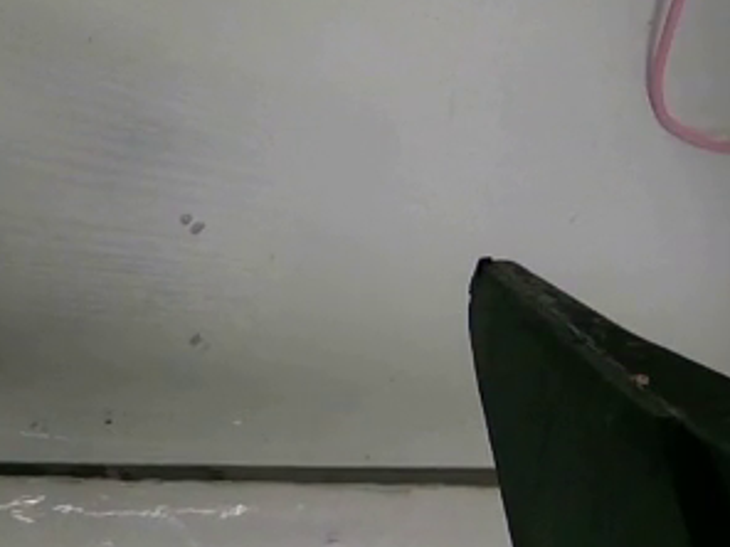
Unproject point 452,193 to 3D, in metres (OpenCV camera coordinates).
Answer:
(0.030, -0.029, 0.345)

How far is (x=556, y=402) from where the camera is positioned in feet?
0.373

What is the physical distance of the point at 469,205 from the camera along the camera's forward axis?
352mm

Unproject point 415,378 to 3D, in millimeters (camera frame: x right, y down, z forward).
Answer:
(18, 38, 371)

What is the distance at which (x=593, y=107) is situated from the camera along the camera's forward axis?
36.7cm

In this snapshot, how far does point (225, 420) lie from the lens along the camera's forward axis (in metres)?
0.328

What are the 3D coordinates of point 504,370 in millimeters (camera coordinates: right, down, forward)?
(18, 13, 134)

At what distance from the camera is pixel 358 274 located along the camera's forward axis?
335 mm

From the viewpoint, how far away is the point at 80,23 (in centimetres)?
24.5

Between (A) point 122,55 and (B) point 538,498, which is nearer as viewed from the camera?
(B) point 538,498

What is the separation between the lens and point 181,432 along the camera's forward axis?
12.56 inches

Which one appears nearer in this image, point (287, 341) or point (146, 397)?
point (146, 397)

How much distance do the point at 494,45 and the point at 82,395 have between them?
0.177 meters

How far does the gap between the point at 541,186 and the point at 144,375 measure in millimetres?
163

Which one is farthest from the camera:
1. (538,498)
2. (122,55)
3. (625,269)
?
(625,269)

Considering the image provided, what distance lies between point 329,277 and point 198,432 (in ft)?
0.220

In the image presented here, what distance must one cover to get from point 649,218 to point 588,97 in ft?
0.235

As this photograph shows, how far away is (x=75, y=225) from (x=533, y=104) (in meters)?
0.170

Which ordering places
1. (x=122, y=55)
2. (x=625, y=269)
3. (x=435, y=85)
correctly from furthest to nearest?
(x=625, y=269) > (x=435, y=85) > (x=122, y=55)

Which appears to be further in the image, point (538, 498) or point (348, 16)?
point (348, 16)

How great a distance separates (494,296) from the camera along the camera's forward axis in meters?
0.139

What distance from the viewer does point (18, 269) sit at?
26.4 cm

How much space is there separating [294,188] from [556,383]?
20.1 cm
